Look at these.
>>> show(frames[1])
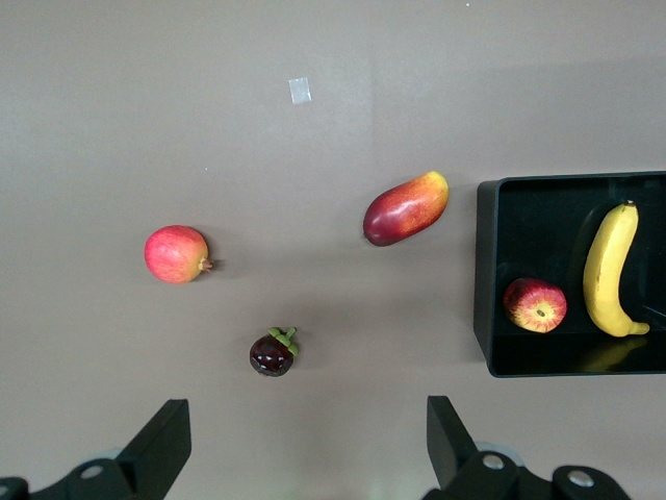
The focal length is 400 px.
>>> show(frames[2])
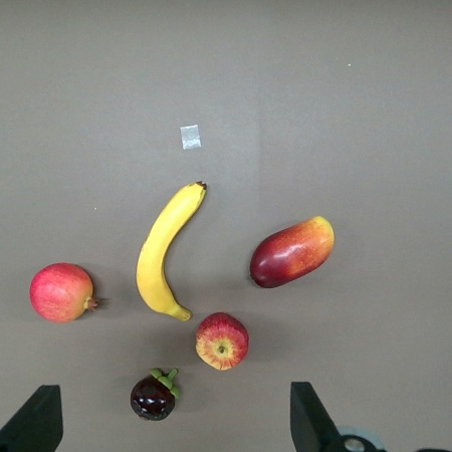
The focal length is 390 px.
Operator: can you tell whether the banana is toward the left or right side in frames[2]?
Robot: Left
